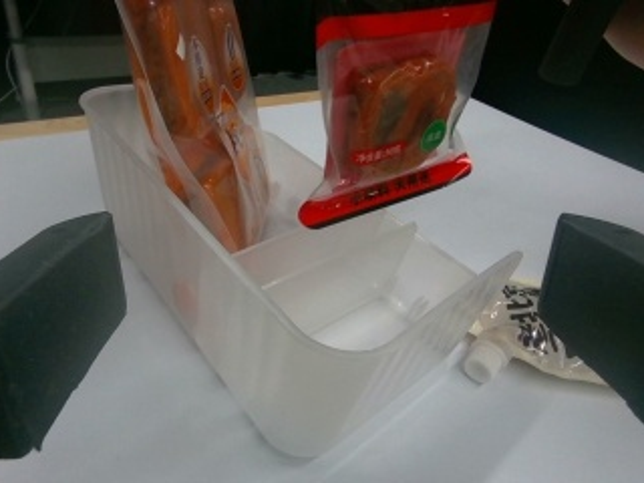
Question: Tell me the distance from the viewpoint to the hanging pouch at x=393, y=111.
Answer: 186 mm

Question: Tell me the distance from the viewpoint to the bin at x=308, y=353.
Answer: 137 mm

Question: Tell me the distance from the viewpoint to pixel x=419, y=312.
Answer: 277 mm

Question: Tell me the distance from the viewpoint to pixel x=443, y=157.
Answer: 225 mm

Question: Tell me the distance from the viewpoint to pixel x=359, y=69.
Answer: 169 mm

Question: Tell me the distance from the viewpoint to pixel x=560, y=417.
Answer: 247 mm

